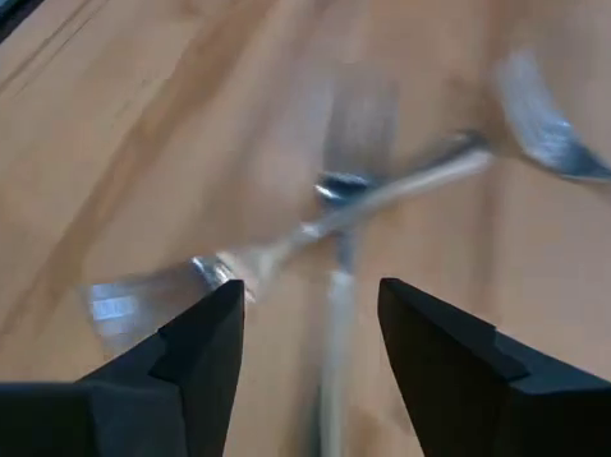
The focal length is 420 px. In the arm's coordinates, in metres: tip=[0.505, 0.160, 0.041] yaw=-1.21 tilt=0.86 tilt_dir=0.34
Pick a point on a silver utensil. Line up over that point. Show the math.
Silver utensil: pixel (137, 303)
Spot straight below the gripper: (303, 346)
Error right in the image ≈ -0.065 m
Error up in the image ≈ 0.016 m
Image right, in the arm's axes = (cos(yaw), sin(yaw)) = (cos(-1.21), sin(-1.21)) = (0.353, -0.936)
Image up, in the arm's axes = (-sin(yaw), cos(yaw)) = (0.936, 0.353)
Move = error right * image right + error up * image up = -0.065 * (0.353, -0.936) + 0.016 * (0.936, 0.353) = (-0.008, 0.066) m
New position = tip + move = (0.505, 0.160) + (-0.008, 0.066) = (0.497, 0.226) m
Length of the move = sqrt((-0.008)^2 + 0.066^2) = 0.066 m
Lined up before moving (within 0.02 m)? 0.066 >= 0.02, so no
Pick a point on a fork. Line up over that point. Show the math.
Fork: pixel (363, 112)
Spot straight below the gripper: (303, 346)
Error right in the image ≈ 0.033 m
Error up in the image ≈ 0.116 m
Image right, in the arm's axes = (cos(yaw), sin(yaw)) = (cos(-1.21), sin(-1.21)) = (0.353, -0.936)
Image up, in the arm's axes = (-sin(yaw), cos(yaw)) = (0.936, 0.353)
Move = error right * image right + error up * image up = 0.033 * (0.353, -0.936) + 0.116 * (0.936, 0.353) = (0.120, 0.010) m
New position = tip + move = (0.505, 0.160) + (0.120, 0.010) = (0.625, 0.170) m
Length of the move = sqrt(0.120^2 + 0.010^2) = 0.120 m
Lined up before moving (within 0.02 m)? 0.120 >= 0.02, so no
